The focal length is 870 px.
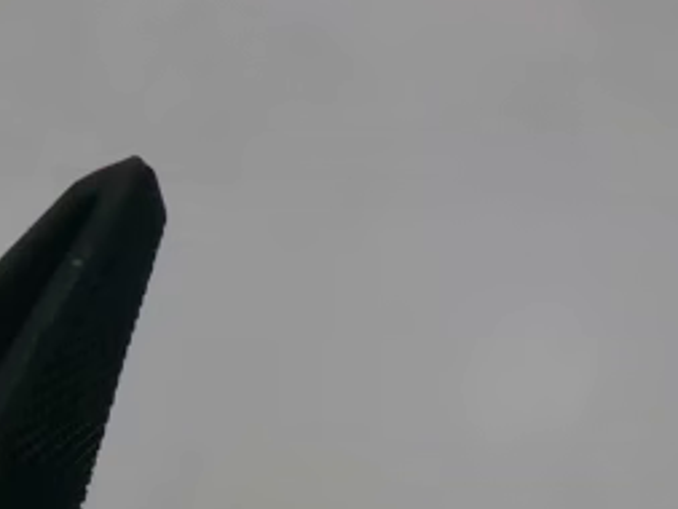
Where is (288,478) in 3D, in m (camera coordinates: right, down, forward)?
(-0.013, 0.063, 0.251)

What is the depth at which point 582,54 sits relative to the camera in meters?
0.40

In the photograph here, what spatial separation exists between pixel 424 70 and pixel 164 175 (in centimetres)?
12.6

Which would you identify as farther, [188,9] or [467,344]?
[188,9]

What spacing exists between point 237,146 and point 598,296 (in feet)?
0.50

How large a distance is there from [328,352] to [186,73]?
16.2 cm

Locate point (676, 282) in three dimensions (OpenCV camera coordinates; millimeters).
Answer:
(121, 10, 299)

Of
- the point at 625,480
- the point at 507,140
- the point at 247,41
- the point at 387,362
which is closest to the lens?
the point at 625,480

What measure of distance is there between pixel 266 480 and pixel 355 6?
0.25 metres

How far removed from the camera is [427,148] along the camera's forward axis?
0.35 meters

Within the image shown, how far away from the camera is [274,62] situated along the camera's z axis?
0.39m

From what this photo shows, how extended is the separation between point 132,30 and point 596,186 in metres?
0.22

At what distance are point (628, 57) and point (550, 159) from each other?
0.296 feet

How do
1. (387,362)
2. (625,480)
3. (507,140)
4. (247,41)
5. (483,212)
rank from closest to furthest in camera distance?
(625,480)
(387,362)
(483,212)
(507,140)
(247,41)

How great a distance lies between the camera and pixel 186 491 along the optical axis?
0.816 ft

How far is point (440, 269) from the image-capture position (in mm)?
305

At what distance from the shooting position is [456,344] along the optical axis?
28.2cm

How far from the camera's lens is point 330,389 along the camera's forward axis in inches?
10.66

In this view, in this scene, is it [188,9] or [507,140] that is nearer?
[507,140]

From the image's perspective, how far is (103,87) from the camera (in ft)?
1.23

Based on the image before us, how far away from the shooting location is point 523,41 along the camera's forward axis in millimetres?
404

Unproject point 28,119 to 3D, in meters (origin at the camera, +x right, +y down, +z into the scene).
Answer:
(-0.122, -0.054, 0.360)

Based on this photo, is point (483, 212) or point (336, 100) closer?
point (483, 212)
